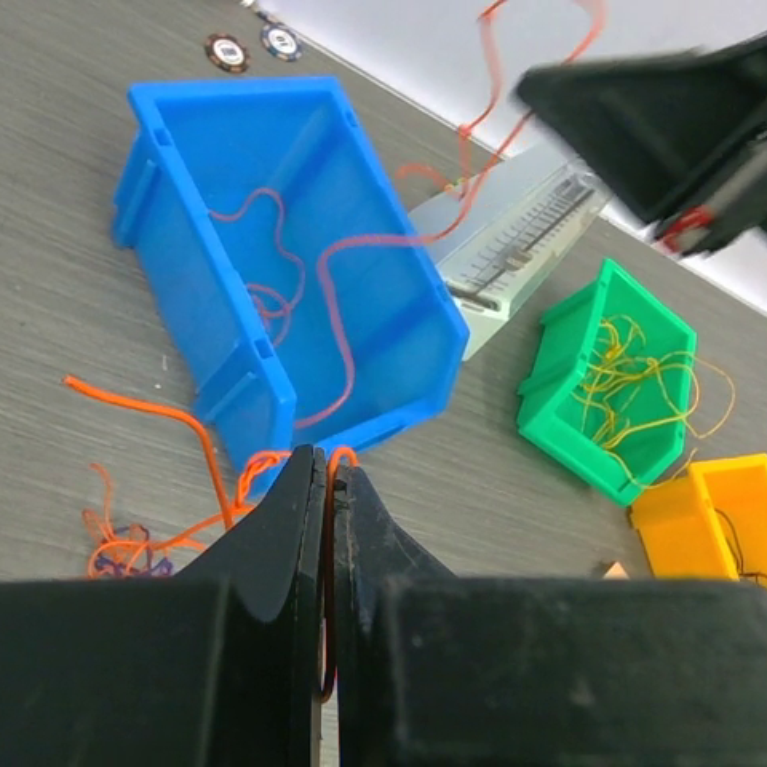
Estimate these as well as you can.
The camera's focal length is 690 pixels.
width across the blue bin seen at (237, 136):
174 mm
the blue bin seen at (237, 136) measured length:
247 mm
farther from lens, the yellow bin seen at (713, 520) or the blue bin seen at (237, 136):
the yellow bin
